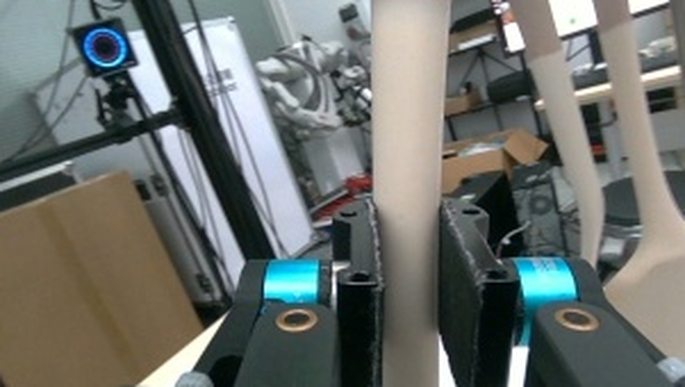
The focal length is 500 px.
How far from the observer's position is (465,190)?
1867 mm

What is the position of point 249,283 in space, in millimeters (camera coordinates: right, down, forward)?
(-16, 16, 87)

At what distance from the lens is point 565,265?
0.083 m

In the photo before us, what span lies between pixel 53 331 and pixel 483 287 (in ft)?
6.969

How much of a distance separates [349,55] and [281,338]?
354.1cm

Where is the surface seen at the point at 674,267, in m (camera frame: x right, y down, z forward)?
(0.160, 0.035, 0.230)

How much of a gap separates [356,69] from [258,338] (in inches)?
134.80

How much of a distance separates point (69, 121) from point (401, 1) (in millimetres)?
2815

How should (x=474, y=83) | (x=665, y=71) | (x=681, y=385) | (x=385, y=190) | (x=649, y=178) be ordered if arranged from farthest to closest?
(x=474, y=83) > (x=665, y=71) > (x=649, y=178) > (x=385, y=190) > (x=681, y=385)

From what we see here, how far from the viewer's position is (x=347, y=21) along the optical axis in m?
3.552

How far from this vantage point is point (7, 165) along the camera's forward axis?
3.866 ft

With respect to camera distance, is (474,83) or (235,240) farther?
(474,83)

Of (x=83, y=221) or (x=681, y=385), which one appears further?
(x=83, y=221)

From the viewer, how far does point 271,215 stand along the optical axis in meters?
2.625

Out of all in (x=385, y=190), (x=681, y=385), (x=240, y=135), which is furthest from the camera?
(x=240, y=135)

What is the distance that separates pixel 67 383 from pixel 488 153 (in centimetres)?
209.6

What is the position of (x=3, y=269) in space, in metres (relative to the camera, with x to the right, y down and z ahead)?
(-1.205, 0.273, 1.763)

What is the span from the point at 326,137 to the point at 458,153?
90.2 cm

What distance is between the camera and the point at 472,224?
90 mm

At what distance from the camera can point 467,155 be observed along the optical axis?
101.41 inches

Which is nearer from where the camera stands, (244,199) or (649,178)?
(649,178)

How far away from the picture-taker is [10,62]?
264.3 cm

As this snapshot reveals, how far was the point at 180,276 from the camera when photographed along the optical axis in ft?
7.702
